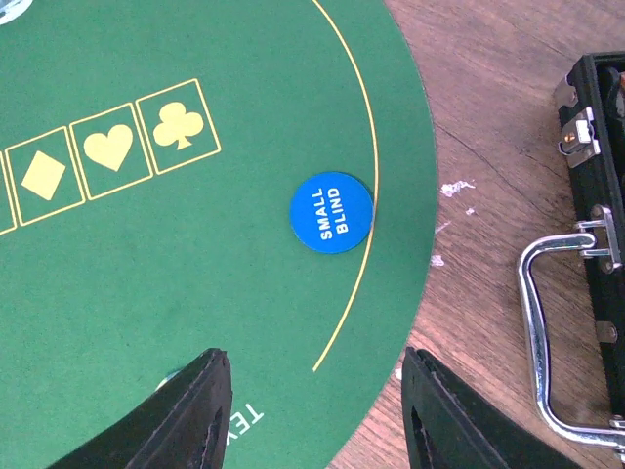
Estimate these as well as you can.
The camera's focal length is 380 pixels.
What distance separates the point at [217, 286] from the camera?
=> 22.3 cm
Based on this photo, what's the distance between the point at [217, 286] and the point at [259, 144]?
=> 9.1 cm
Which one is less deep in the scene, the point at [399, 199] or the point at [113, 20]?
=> The point at [399, 199]
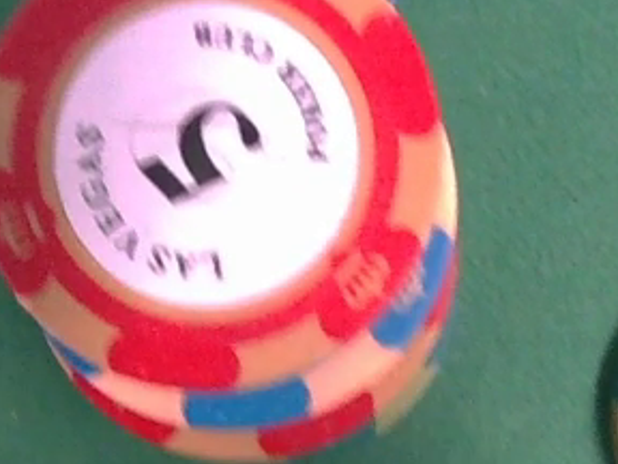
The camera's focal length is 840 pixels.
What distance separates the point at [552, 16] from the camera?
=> 9.9 cm
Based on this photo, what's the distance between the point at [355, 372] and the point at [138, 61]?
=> 3.2 cm
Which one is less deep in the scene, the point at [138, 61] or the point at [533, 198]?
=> The point at [138, 61]
